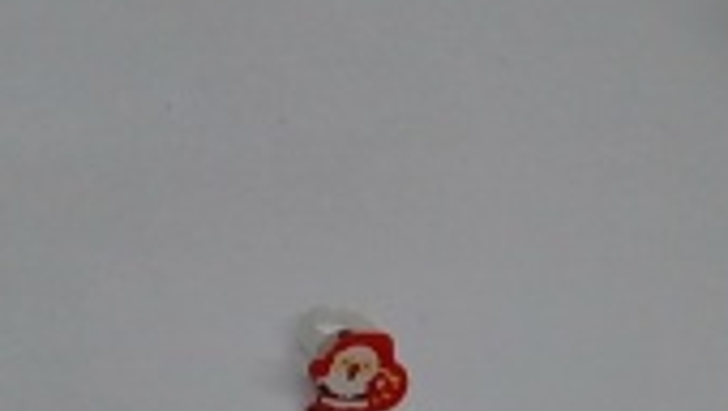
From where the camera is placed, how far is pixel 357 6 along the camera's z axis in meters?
0.363

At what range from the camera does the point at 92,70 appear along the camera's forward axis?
291mm

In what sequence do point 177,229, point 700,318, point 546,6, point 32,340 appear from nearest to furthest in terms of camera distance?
point 32,340, point 177,229, point 700,318, point 546,6

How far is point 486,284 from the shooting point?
28.0 centimetres

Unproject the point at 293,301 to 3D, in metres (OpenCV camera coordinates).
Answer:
(-0.020, 0.026, 0.252)

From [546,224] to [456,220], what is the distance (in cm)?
3.2

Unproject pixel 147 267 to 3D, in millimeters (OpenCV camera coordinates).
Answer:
(-58, 17, 243)

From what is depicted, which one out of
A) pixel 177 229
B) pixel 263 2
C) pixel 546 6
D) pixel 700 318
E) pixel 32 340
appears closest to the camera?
pixel 32 340

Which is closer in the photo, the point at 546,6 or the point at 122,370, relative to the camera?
the point at 122,370

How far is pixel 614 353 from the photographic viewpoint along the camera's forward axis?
0.278m

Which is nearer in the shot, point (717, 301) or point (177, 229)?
point (177, 229)

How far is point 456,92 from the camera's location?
1.124ft

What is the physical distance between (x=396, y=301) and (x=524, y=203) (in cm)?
6.9

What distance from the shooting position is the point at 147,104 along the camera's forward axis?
0.944ft

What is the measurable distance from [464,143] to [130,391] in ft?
0.505

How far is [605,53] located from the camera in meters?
0.393

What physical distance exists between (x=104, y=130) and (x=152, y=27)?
0.183ft

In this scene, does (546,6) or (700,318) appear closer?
(700,318)

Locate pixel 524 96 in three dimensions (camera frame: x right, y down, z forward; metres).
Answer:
(0.057, -0.039, 0.354)

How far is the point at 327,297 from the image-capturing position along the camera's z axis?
0.842 ft

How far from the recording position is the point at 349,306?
10.11 inches

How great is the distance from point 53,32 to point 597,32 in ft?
0.726

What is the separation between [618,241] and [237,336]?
0.454 ft
